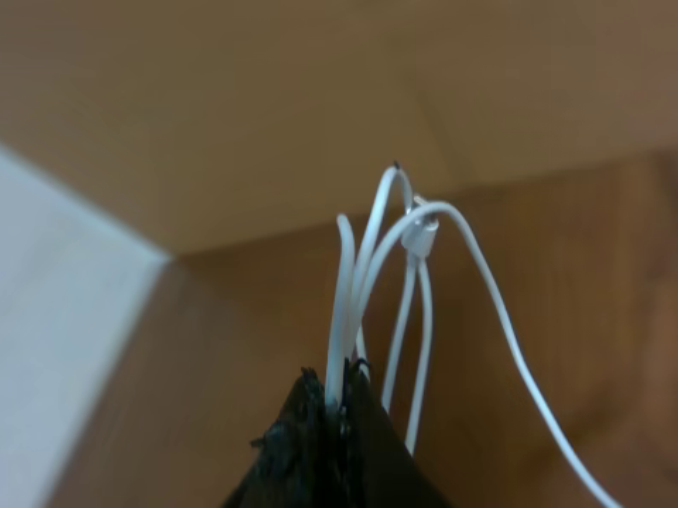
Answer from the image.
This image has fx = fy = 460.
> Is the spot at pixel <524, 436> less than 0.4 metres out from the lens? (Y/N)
Y.
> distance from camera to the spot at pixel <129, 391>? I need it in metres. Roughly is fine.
0.47 metres.
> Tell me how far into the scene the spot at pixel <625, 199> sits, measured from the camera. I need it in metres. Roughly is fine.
0.28 metres.
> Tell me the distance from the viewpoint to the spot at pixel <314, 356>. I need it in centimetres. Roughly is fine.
35 centimetres.
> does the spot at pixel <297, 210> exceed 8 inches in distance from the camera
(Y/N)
Y.
